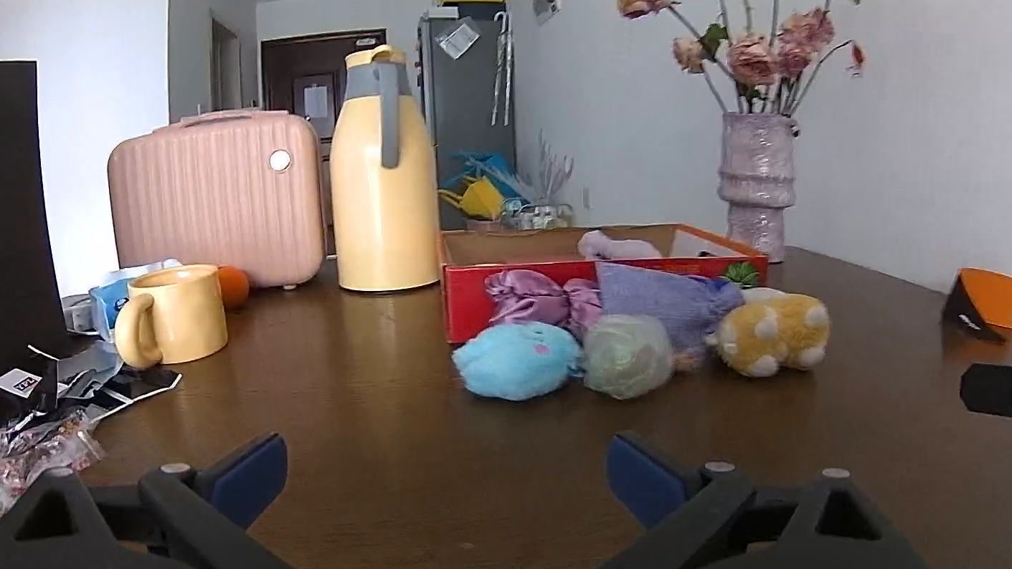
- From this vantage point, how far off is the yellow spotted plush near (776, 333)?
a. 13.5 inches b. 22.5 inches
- a
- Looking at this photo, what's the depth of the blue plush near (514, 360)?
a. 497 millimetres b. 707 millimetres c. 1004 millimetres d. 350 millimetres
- d
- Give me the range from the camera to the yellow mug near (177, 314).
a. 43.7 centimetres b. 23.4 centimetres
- a
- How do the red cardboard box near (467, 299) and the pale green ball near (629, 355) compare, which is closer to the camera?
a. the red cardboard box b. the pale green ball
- b
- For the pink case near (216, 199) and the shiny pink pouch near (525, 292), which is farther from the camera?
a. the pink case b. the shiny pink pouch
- a
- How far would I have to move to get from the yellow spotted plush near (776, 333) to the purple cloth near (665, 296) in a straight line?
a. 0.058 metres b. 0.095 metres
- b
